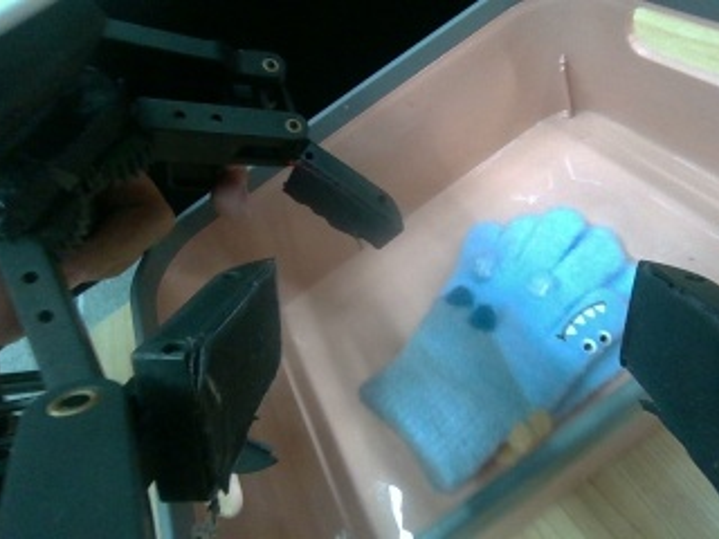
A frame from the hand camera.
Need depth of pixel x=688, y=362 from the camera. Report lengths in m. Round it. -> 0.08 m.
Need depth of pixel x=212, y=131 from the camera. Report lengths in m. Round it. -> 0.14 m.
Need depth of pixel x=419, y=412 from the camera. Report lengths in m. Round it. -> 0.19 m.
